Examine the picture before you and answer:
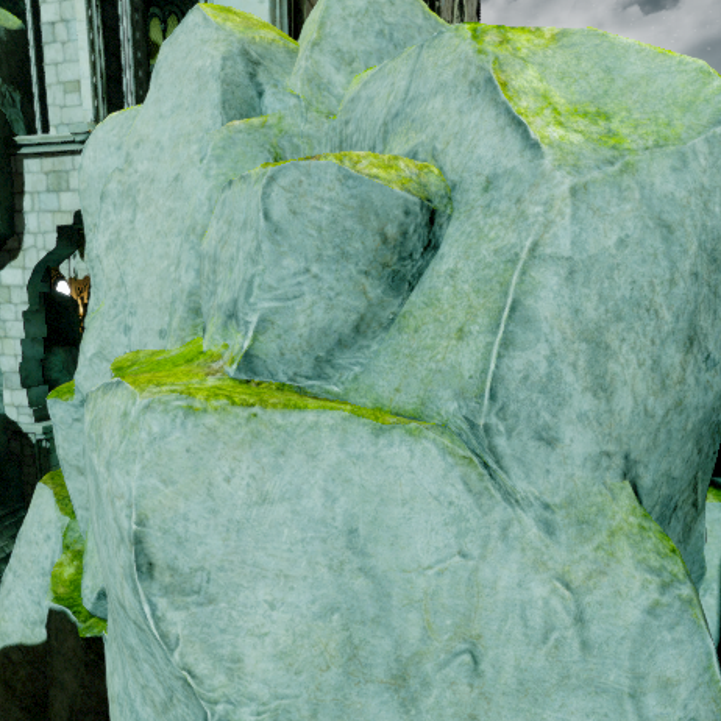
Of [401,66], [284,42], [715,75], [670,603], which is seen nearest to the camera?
[670,603]

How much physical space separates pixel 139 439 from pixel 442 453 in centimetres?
129

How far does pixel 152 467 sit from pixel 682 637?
2472 mm

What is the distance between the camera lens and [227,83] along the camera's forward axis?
3.97 meters

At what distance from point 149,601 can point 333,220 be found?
1.89m

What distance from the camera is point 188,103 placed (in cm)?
418

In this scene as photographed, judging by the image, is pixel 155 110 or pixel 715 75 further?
pixel 155 110

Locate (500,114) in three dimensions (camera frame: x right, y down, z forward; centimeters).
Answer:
(68, -119, 240)

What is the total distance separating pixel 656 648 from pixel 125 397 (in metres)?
2.65

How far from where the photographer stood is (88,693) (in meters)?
4.61

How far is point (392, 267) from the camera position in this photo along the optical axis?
2.56m

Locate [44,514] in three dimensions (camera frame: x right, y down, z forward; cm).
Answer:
(-333, 163, 549)

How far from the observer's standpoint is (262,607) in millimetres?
2121

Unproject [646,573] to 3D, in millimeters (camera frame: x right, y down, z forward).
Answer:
(1277, 950, 2138)

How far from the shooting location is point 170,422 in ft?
7.06

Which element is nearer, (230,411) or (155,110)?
(230,411)

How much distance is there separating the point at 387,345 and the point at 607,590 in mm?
1534

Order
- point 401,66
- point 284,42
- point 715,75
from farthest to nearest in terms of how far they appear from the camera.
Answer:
1. point 284,42
2. point 401,66
3. point 715,75

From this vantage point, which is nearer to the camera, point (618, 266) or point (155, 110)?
point (618, 266)

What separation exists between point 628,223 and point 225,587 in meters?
2.36

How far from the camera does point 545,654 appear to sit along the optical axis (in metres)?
2.13

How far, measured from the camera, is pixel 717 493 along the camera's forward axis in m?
3.37

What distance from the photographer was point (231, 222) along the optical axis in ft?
9.83
